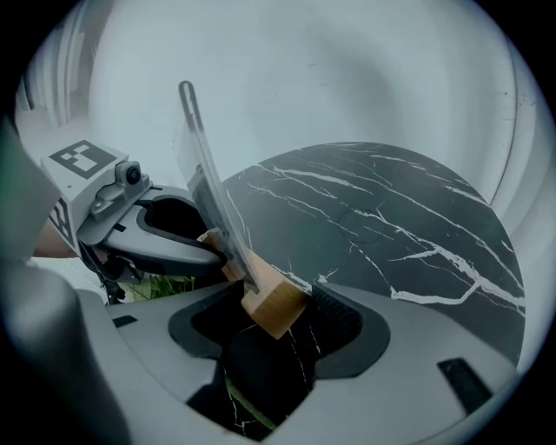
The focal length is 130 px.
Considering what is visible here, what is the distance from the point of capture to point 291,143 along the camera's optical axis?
1.611 feet

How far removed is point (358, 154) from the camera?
0.278 metres

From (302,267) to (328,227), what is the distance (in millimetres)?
59

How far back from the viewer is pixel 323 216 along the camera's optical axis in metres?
0.168

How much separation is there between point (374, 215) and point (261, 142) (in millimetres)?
538

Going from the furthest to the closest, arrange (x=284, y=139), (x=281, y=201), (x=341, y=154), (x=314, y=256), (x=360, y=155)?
(x=284, y=139) → (x=341, y=154) → (x=360, y=155) → (x=281, y=201) → (x=314, y=256)

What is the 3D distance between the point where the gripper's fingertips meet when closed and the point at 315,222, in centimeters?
9.5

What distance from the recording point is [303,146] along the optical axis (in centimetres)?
48.6

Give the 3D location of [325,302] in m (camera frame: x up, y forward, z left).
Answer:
(-0.051, 0.072, -0.030)

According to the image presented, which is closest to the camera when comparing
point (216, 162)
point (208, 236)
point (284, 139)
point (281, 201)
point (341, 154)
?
point (208, 236)

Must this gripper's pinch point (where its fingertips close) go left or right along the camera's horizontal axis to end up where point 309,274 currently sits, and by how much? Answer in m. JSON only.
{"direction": "right", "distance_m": 0.037}

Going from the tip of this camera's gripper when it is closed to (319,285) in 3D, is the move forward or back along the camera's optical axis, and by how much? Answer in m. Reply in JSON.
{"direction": "back", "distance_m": 0.025}

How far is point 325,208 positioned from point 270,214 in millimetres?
88

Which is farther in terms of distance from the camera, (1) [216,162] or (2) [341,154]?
(1) [216,162]

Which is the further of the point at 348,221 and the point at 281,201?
the point at 281,201

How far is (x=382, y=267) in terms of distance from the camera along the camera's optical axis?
0.094 m

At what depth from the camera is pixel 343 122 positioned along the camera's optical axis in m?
0.373

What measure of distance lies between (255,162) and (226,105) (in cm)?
28.4

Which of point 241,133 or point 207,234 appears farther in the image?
point 241,133

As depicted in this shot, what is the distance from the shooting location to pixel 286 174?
333 mm

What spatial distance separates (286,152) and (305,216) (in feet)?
1.451

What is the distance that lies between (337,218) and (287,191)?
0.420 feet

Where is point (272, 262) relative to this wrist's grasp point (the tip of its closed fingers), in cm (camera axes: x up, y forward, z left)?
(0.6, 3.8, -0.1)

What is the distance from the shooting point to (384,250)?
4.05 inches

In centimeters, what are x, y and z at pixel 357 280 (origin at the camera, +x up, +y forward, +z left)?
(-5.1, 9.6, -6.8)

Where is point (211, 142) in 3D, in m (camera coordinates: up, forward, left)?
(0.390, 0.562, 0.332)

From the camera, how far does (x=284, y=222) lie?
189 millimetres
